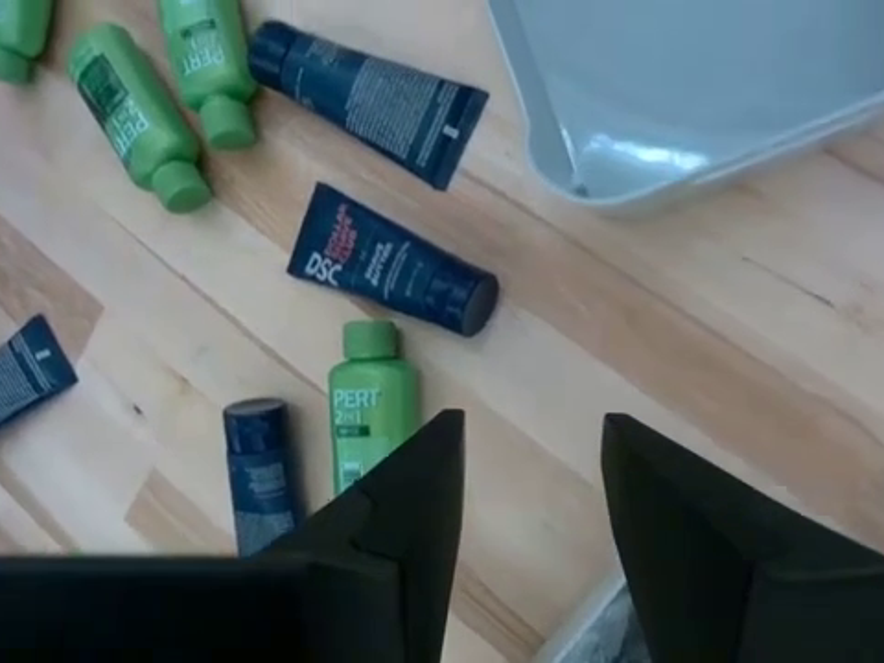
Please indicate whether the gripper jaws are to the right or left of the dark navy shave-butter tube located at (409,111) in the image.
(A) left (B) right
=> (B)
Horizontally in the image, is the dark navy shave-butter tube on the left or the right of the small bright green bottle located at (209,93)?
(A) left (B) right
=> (B)
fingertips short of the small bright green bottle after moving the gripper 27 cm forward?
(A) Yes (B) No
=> (B)
